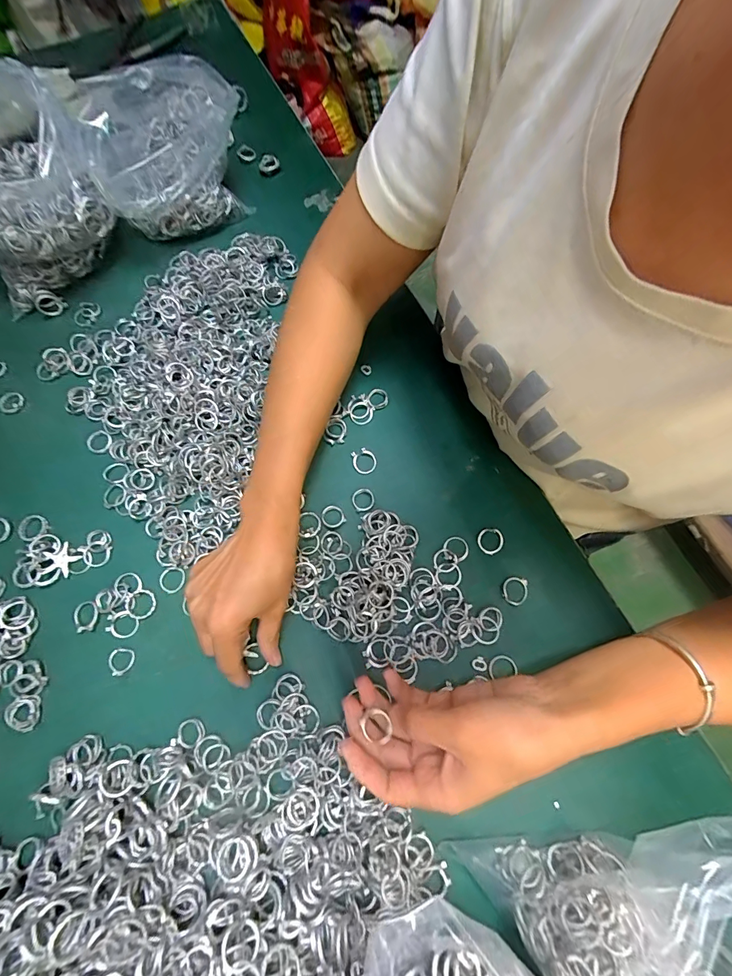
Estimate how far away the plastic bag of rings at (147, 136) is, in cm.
44.5
